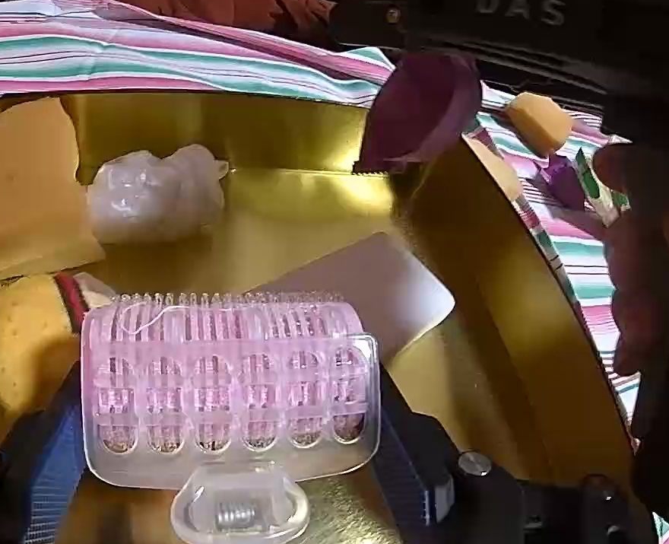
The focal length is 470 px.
- the spot at pixel (261, 72) distance from lens: 358 mm
- estimated depth of the spot at pixel (505, 228): 245 mm
- the spot at pixel (87, 268) distance from viewpoint: 190 mm
- distance the spot at pixel (308, 230) to the spot at pixel (87, 268): 117 mm
